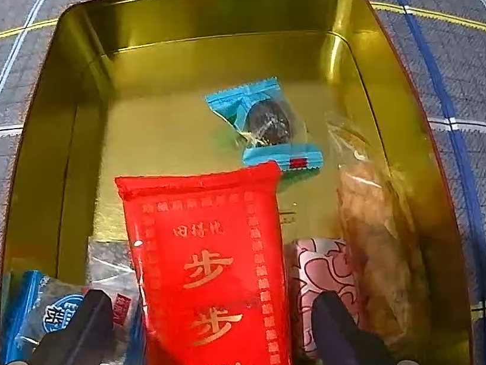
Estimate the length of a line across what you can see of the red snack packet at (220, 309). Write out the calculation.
True span ~ 4.9 cm
Opposite edges: (145, 320), (287, 301)
Span in the image = sqrt((287 - 145)**2 + (320 - 301)**2) = 143 px
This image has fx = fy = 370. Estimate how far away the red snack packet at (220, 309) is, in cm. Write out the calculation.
Depth = focal length * true span / span in the image = 370 * 4.9 / 143 = 12.7 cm
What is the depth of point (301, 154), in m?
0.171
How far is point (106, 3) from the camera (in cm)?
19.0
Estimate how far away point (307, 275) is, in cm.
13.7
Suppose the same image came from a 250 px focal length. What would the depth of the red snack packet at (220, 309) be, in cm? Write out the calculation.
Depth = focal length * true span / span in the image = 250 * 4.9 / 143 = 8.6 cm
